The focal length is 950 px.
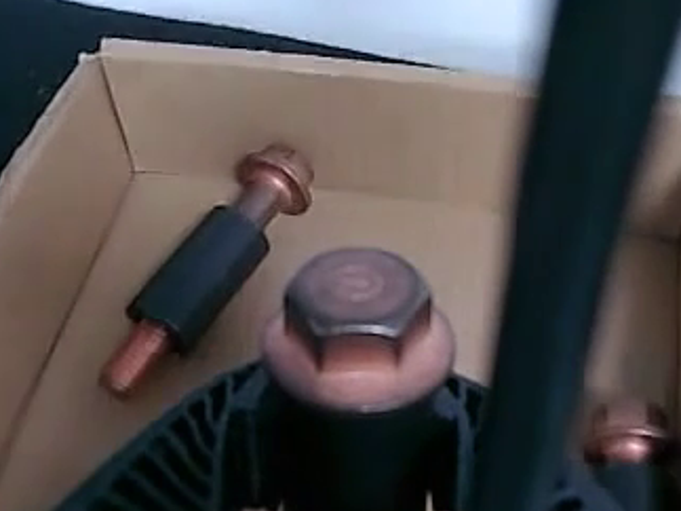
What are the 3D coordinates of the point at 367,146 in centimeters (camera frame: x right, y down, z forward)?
(0.7, -2.9, 25.3)

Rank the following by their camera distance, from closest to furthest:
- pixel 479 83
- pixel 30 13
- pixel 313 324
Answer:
pixel 313 324 → pixel 479 83 → pixel 30 13

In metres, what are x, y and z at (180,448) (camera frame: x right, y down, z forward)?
(-0.018, 0.021, 0.107)

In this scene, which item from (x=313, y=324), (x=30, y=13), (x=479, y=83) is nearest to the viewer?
(x=313, y=324)

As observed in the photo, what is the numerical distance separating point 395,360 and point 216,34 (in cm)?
22.6

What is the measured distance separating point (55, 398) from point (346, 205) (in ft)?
0.302

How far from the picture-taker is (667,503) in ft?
0.664

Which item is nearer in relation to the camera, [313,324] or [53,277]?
[313,324]

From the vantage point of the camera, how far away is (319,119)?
250 millimetres

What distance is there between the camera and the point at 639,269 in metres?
0.252

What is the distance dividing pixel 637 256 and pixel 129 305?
0.438ft

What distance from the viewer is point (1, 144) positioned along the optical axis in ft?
0.930

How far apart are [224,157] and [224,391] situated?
0.161 metres

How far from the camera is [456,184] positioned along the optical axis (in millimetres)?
255

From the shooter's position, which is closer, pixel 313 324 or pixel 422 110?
pixel 313 324

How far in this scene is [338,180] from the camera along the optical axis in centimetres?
26.9

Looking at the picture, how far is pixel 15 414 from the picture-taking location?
0.780ft

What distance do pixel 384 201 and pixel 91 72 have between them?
0.282ft

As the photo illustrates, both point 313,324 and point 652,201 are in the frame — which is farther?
point 652,201

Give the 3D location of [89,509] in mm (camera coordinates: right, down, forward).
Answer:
(-25, 25, 96)

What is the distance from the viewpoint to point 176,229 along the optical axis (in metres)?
0.273

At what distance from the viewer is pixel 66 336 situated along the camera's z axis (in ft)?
0.837
